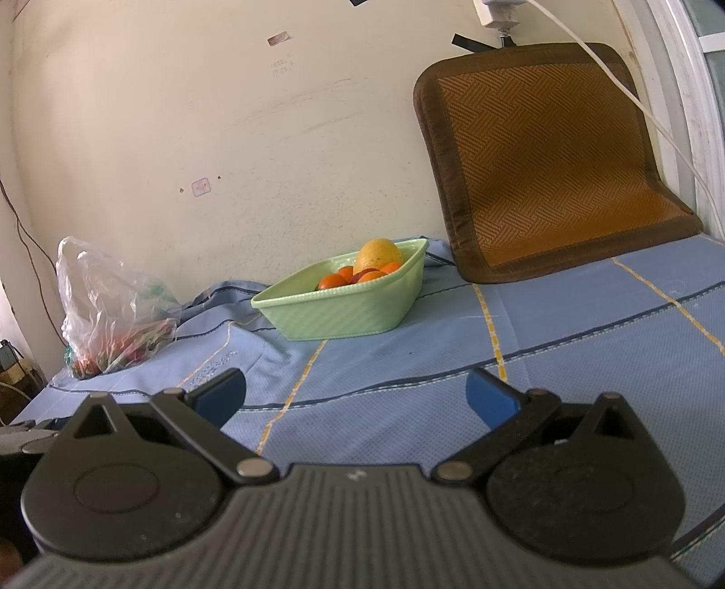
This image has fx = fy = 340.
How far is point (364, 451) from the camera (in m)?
0.18
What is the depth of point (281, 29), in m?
0.38
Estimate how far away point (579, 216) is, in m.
0.38
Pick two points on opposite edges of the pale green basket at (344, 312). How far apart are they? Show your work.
Physical size ≈ 16.7 cm
Opposite edges: (265, 316), (422, 280)
Size in pixels = √((422 - 265)² + (316 - 280)²) = 161 px
